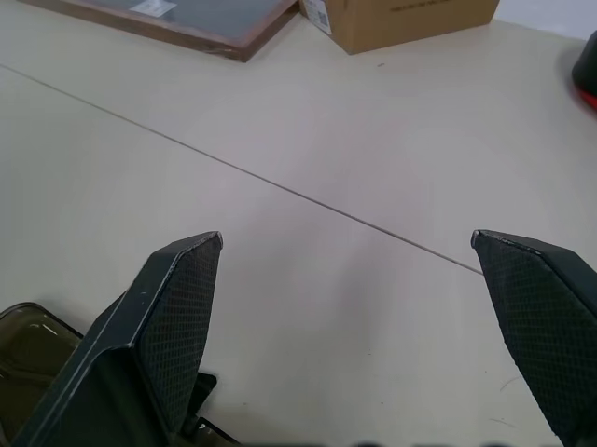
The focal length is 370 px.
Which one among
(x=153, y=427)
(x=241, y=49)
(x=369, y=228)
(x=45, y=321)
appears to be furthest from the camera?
(x=241, y=49)

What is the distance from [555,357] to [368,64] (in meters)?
0.378

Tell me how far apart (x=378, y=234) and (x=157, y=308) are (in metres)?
0.210

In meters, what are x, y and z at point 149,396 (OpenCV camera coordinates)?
(-0.024, 0.028, 0.060)

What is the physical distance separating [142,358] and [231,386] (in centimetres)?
14.5

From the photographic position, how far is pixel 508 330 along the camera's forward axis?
0.280 ft

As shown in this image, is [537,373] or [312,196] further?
[312,196]

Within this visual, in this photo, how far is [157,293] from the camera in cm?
6.5

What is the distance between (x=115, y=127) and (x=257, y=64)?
16.1 cm

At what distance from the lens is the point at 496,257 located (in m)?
0.091

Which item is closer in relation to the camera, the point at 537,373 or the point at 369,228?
the point at 537,373

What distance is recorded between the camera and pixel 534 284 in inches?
2.94

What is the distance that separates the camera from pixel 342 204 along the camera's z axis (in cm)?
27.3

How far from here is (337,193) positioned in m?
0.281

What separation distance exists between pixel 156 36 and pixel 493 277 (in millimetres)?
439

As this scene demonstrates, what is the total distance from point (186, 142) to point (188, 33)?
167 millimetres

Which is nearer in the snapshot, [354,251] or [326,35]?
[354,251]

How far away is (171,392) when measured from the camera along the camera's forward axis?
0.066 m

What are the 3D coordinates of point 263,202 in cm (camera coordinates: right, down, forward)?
(-2.3, -1.6, 27.1)

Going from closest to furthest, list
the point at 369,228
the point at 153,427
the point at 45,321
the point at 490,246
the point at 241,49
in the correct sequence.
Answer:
the point at 153,427, the point at 490,246, the point at 45,321, the point at 369,228, the point at 241,49

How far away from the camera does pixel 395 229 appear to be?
26.0cm

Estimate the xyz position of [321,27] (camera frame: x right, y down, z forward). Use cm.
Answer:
(3.2, -23.0, 42.6)

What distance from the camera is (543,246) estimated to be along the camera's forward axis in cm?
7.9
